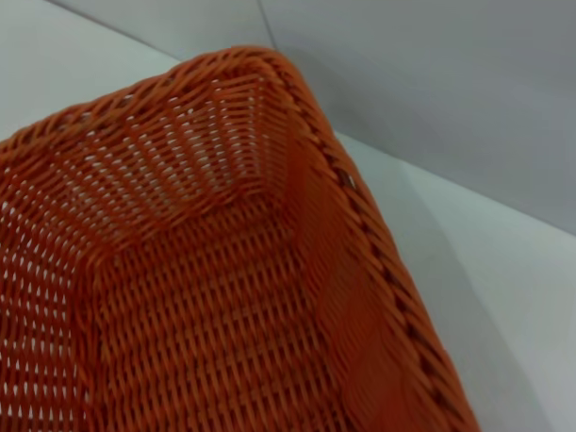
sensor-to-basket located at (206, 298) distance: 330 mm
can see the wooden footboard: no
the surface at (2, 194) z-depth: 305 mm
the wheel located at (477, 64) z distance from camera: not in frame
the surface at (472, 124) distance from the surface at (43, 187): 229 mm
